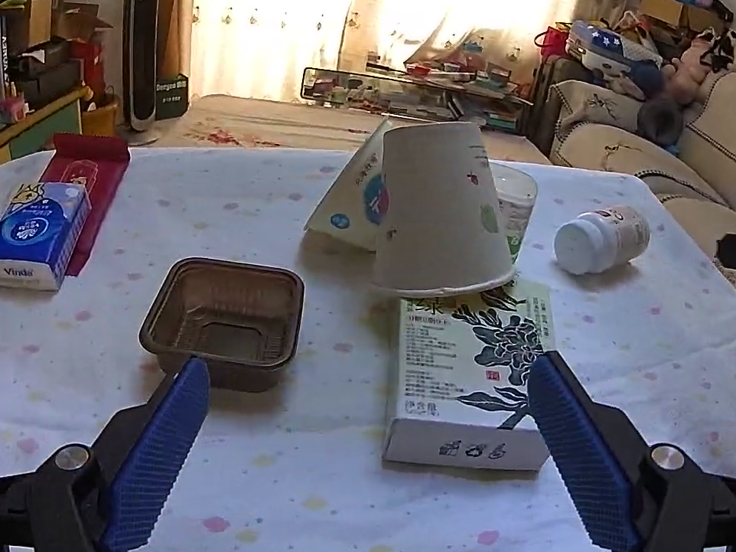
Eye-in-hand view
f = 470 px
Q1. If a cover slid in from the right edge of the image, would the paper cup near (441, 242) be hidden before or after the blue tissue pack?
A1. Before

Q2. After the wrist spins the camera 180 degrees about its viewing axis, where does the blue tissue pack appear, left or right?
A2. Right

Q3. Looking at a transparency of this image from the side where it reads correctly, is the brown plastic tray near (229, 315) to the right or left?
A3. Left

